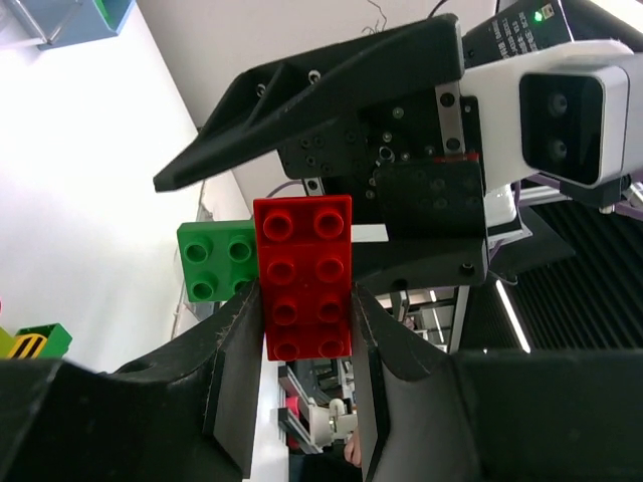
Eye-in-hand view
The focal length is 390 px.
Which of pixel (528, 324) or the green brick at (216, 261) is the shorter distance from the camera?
the green brick at (216, 261)
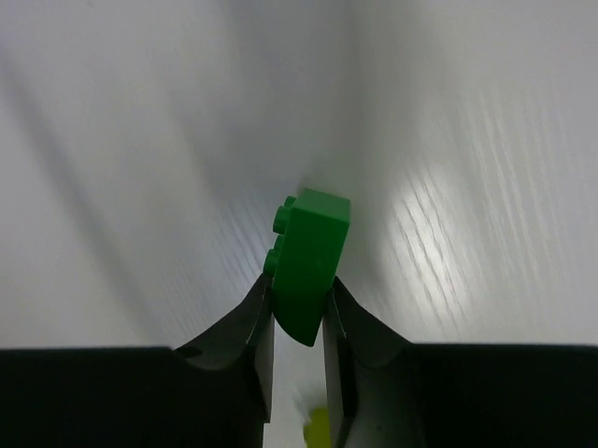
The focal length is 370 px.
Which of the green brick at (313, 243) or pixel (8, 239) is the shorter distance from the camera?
the green brick at (313, 243)
